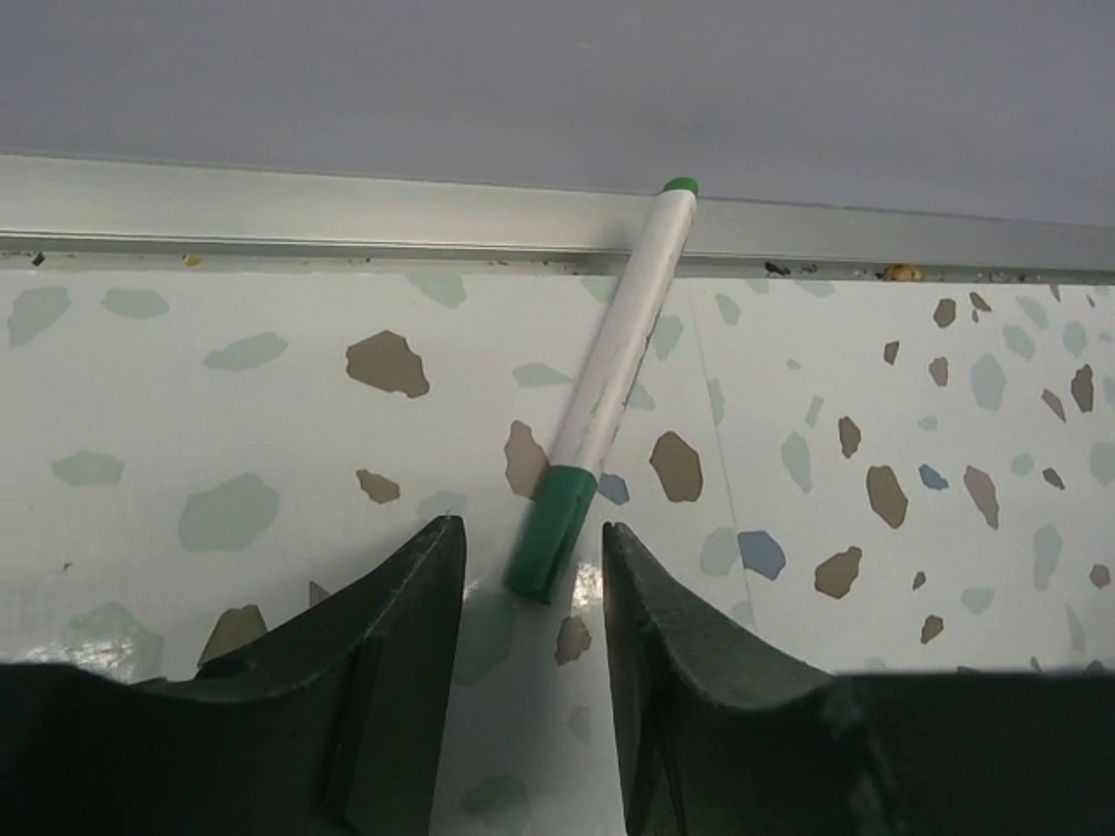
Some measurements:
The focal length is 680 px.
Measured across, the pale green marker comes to 0.012 meters.
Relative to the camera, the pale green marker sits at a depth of 0.159 meters.
